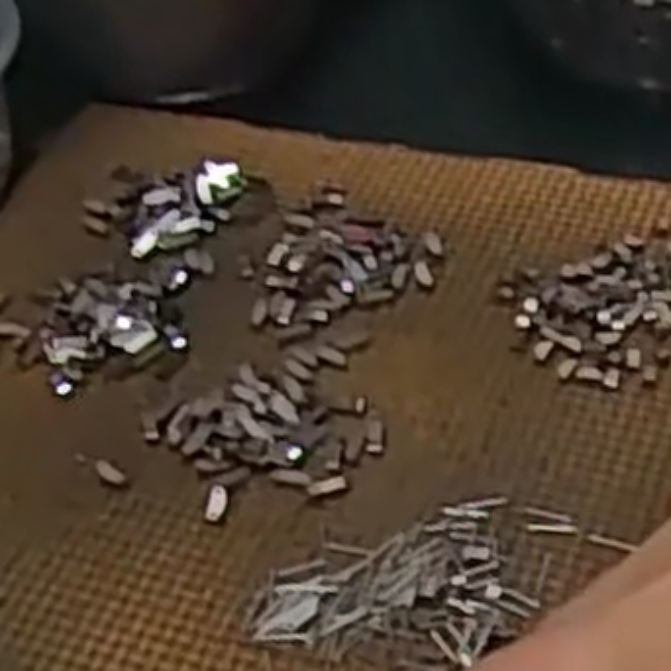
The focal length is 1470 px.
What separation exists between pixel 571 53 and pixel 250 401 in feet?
0.576

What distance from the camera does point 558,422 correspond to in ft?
1.189

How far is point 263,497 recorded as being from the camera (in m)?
0.356

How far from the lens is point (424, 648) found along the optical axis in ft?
1.036

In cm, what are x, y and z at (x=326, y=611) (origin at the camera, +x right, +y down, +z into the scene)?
(-0.2, 6.2, 32.9)

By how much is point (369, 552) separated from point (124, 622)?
58mm

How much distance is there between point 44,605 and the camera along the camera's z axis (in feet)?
1.137

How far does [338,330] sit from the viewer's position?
1.301ft

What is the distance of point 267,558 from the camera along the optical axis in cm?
34.3

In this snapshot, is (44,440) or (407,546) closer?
(407,546)

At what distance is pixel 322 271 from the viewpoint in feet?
1.350

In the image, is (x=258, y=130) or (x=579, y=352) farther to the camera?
(x=258, y=130)

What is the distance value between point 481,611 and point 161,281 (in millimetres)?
151

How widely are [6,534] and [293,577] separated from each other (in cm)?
7.4

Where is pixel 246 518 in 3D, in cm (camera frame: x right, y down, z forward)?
(-2.1, 4.4, 35.3)

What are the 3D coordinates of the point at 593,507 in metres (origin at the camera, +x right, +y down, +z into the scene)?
(0.061, 0.041, 0.342)

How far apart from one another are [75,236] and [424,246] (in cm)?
10.6

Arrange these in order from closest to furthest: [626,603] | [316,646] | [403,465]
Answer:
[626,603] → [316,646] → [403,465]

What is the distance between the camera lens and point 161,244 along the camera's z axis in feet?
1.422

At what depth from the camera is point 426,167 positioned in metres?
0.447

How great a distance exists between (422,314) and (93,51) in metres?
0.154

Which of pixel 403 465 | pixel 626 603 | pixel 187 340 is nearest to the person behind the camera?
pixel 626 603

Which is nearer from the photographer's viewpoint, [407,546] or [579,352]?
[407,546]
